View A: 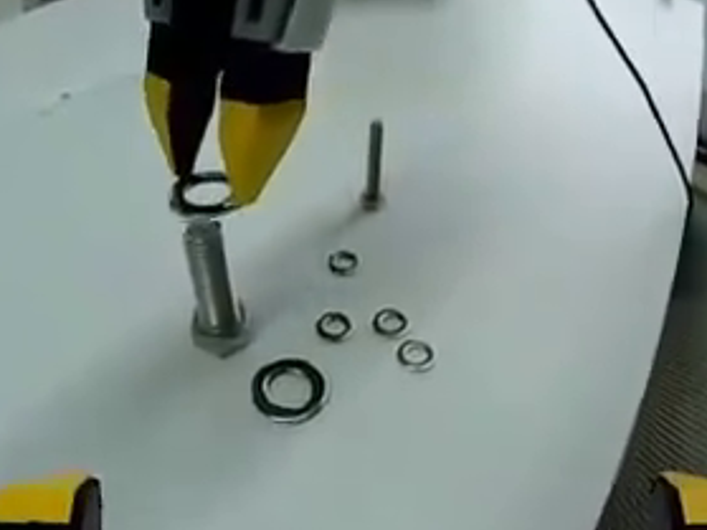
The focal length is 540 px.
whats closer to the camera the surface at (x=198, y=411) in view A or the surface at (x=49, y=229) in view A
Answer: the surface at (x=198, y=411) in view A
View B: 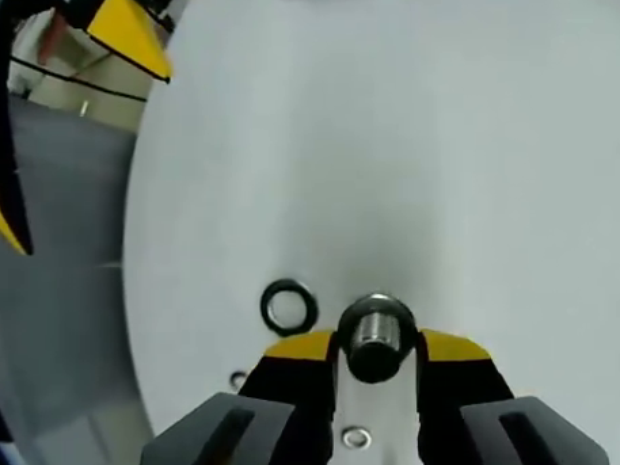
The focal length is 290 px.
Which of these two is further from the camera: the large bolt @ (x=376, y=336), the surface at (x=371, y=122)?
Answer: the surface at (x=371, y=122)
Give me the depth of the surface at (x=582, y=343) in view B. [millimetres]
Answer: 113 millimetres
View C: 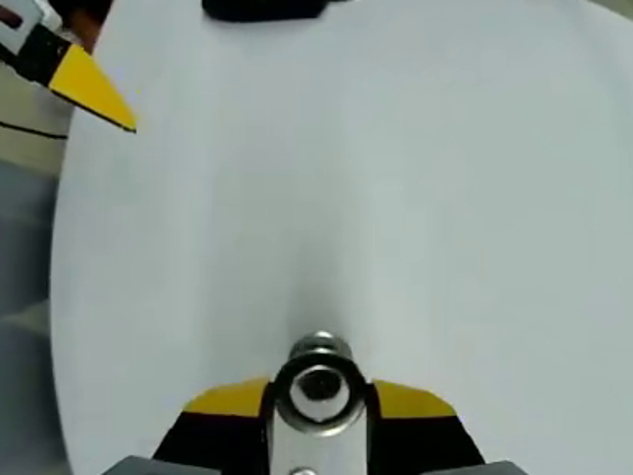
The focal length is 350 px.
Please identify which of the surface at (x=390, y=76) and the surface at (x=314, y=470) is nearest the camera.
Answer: the surface at (x=314, y=470)
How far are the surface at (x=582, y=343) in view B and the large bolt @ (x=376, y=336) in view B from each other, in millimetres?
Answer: 156 millimetres
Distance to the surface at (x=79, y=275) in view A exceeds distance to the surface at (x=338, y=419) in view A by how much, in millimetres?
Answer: 64 millimetres
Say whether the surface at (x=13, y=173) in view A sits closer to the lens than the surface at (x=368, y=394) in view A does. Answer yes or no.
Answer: no
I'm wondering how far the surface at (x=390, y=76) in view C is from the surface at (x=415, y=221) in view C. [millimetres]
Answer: 114 millimetres
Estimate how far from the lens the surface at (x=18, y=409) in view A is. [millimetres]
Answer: 226 millimetres
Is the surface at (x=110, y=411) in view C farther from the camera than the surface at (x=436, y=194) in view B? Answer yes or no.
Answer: yes
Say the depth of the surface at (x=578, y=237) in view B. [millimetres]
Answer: 121 millimetres
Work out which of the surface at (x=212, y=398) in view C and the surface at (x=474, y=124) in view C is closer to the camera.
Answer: the surface at (x=212, y=398) in view C
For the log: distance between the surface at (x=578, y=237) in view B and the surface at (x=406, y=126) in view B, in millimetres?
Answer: 135 millimetres
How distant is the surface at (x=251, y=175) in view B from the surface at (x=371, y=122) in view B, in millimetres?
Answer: 82 millimetres
